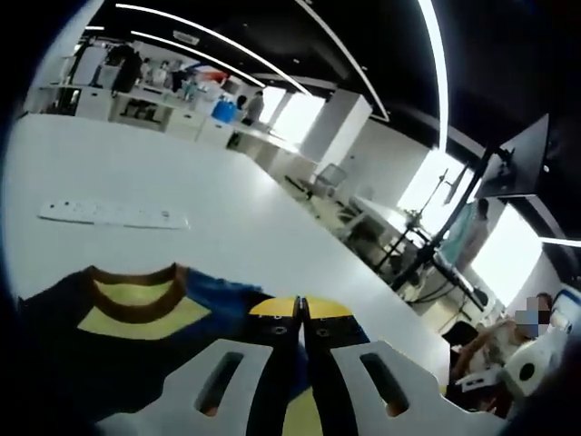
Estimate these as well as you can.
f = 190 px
- which nearer the point at (413, 241) vs the point at (329, 332): the point at (329, 332)
- camera depth of the point at (190, 173): 0.45 meters
- straight-line distance the point at (413, 241) to the point at (329, 332): 1.65 meters
- depth reading for the point at (428, 89): 2.14 meters
- the point at (323, 51) depth from viewpoint: 2.73 meters
- the point at (260, 80) farther than the point at (323, 350) by: 5.45 meters
- 3D distance between the point at (323, 51) and the point at (323, 350): 4.21 meters
